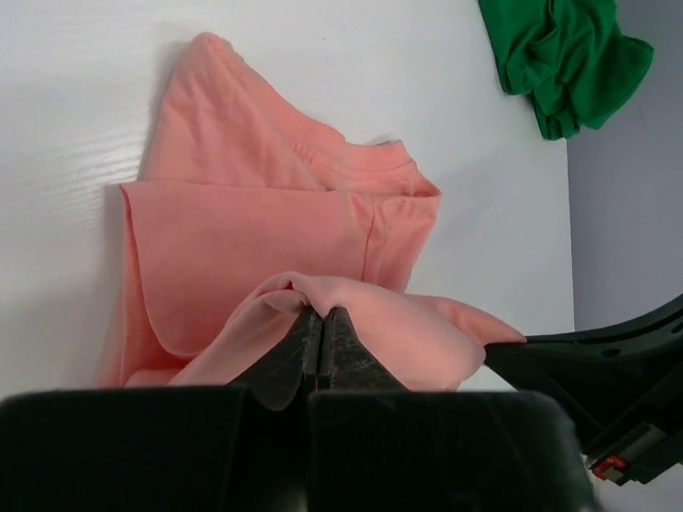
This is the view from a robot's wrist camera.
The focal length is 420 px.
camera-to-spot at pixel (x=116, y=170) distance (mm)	204
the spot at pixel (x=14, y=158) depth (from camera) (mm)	177
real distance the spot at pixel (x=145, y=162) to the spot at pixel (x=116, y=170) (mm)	14
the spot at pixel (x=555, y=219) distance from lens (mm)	571
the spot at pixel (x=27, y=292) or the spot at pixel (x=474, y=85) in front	spot at pixel (x=27, y=292)
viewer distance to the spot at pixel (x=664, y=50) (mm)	504
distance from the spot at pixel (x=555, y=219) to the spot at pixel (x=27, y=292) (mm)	585
